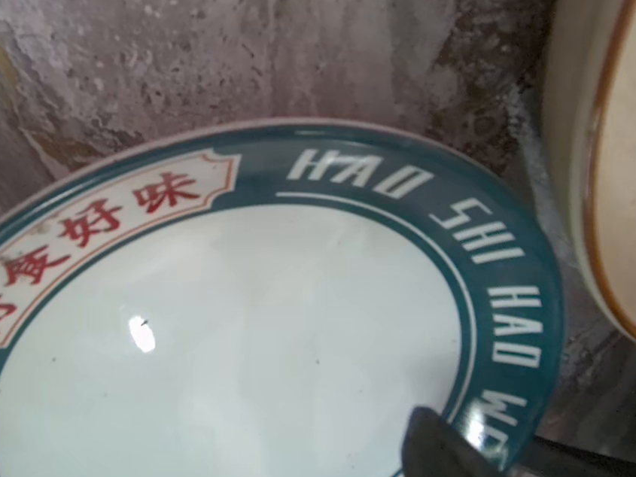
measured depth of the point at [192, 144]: 3.5 inches
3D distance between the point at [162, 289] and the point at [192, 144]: 1.7 inches
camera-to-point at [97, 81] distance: 3.6 inches
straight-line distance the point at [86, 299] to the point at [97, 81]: 1.9 inches
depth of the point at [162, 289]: 4.7 inches
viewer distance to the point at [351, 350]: 6.3 inches
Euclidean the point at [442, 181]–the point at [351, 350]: 2.4 inches
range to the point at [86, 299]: 4.3 inches
